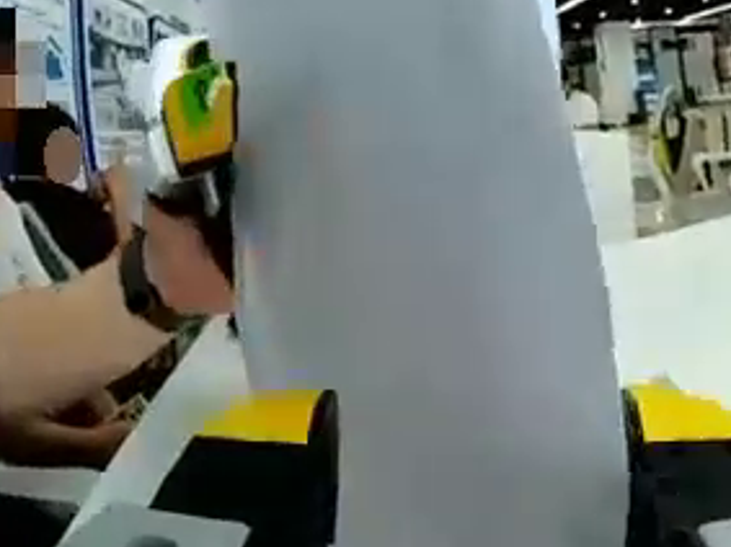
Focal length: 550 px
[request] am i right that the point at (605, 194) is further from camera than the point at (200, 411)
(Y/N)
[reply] Y
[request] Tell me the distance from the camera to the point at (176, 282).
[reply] 30.7 cm
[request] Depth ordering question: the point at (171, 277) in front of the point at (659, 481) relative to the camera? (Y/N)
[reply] N
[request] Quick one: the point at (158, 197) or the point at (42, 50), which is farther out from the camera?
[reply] The point at (42, 50)
